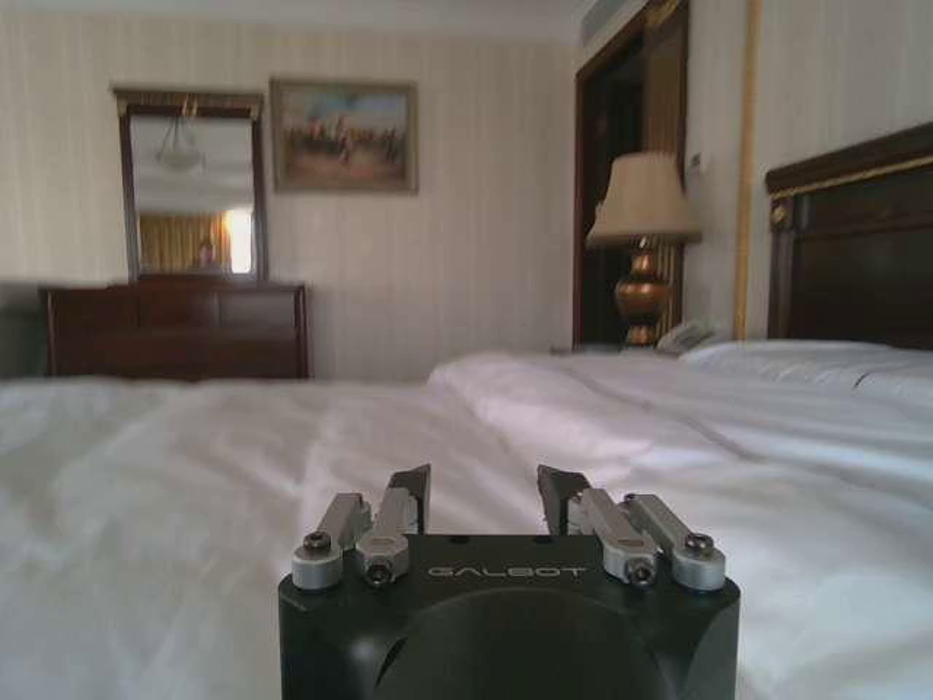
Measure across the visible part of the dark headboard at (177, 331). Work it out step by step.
Physical size ≈ 112.9 cm
Opposite edges: (48, 331), (305, 331)
Size in the image = 305 - 48 = 257 px
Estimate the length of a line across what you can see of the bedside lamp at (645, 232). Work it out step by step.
Physical size ≈ 59.3 cm
Opposite edges: (618, 307), (673, 155)
Size in the image = √((673 - 618)² + (307 - 155)²) = 162 px
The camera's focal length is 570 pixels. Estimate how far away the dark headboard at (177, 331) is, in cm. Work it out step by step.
Distance from the camera = focal length · physical size / size in the image = 570 · 112.9 / 257 = 250.4 cm
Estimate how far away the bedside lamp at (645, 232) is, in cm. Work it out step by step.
Distance from the camera = focal length · physical size / size in the image = 570 · 59.3 / 162 = 208.6 cm
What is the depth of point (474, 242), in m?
3.347
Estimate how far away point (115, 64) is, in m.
2.903
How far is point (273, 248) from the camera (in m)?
3.134
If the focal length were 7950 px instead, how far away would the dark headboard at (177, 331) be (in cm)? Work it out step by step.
Distance from the camera = focal length · physical size / size in the image = 7950 · 112.9 / 257 = 3492.4 cm
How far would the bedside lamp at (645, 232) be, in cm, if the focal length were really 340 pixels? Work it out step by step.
Distance from the camera = focal length · physical size / size in the image = 340 · 59.3 / 162 = 124.5 cm
